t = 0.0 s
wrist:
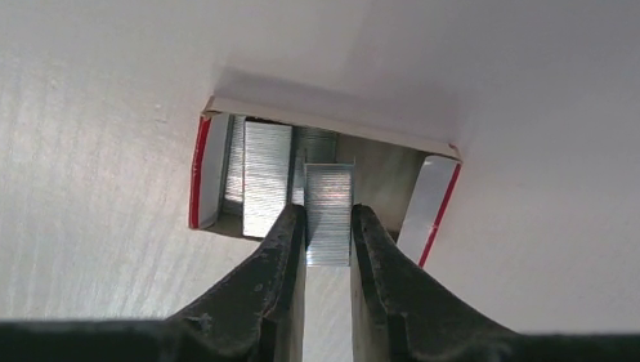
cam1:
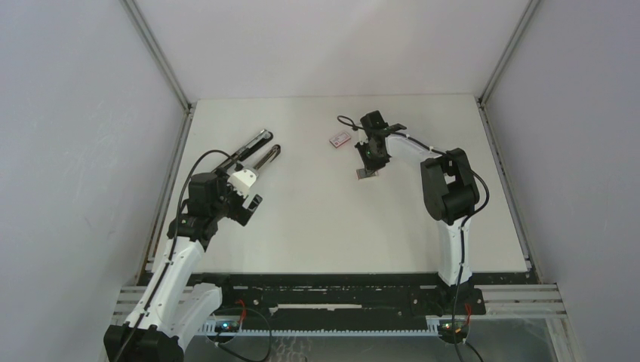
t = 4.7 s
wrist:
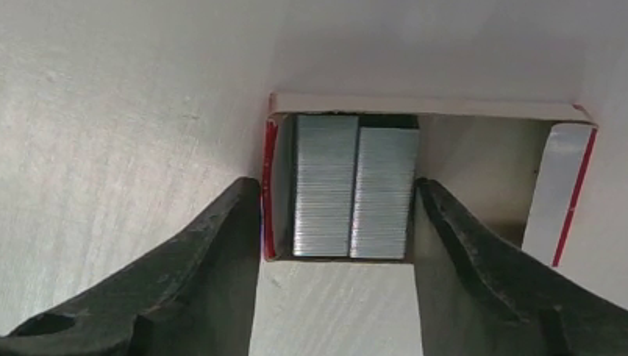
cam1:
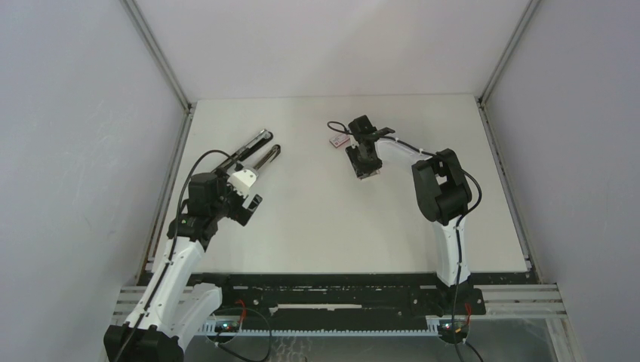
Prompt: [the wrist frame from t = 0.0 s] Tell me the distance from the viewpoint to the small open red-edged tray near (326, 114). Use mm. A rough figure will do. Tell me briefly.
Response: Roughly 147 mm from the viewpoint.

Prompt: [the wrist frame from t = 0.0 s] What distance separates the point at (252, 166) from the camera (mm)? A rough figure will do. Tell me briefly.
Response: Roughly 147 mm from the viewpoint.

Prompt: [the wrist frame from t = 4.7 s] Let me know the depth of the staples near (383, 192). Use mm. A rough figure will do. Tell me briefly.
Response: Depth: 143 mm.

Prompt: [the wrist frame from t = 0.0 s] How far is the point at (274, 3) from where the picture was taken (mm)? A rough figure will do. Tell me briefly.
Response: Close to 133 mm.

